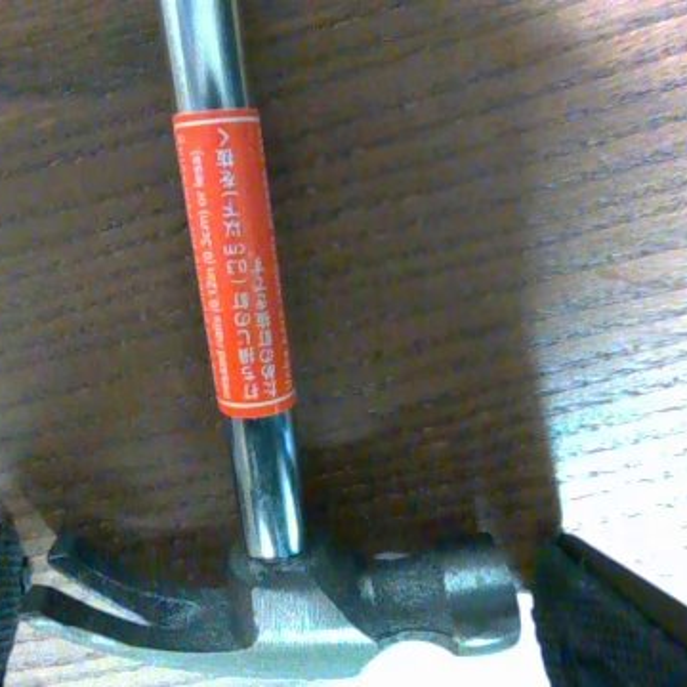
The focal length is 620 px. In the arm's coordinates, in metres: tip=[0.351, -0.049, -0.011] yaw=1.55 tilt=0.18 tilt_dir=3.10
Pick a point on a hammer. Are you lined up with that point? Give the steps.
Hammer: at (249, 287)
Going straight down, the gripper lands at: (275, 563)
Gap right in the image ~ -0.004 m
Gap up in the image ~ 0.045 m
Image right, in the arm's axes = (cos(yaw), sin(yaw)) = (cos(1.55), sin(1.55)) = (0.021, 1.000)
Image up, in the arm's axes = (-sin(yaw), cos(yaw)) = (-1.000, 0.021)
Move = gap right * image right + gap up * image up = -0.004 * (0.021, 1.000) + 0.045 * (-1.000, 0.021) = (-0.045, -0.003) m
Goal = tip + move = (0.351, -0.049) + (-0.045, -0.003) = (0.306, -0.052) m
Distance to move = sqrt((-0.045)**2 + (-0.003)**2) = 0.045 m
Lined up (within 0.02 m)? 0.045 >= 0.02, so no
